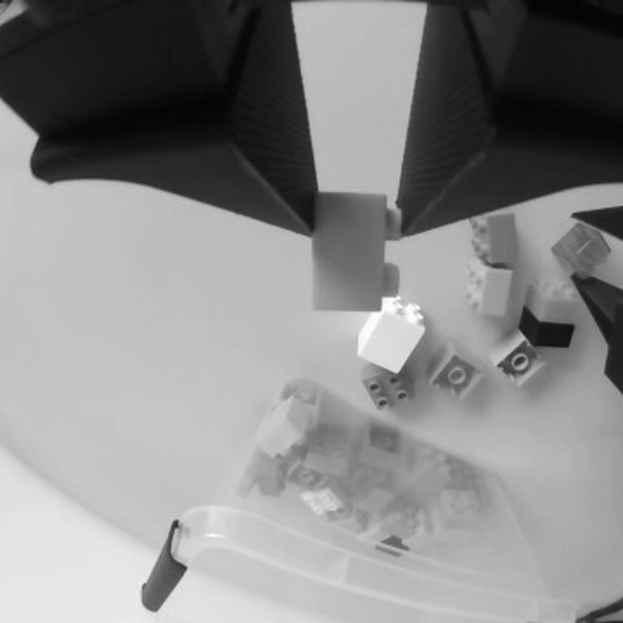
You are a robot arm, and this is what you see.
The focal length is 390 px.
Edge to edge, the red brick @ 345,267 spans 1.9 cm.
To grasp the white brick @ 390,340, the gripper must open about 3.7 cm.
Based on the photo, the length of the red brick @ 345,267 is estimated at 3.1 cm.
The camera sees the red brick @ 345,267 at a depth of 10.3 cm.
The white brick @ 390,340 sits 26.3 cm from the camera.
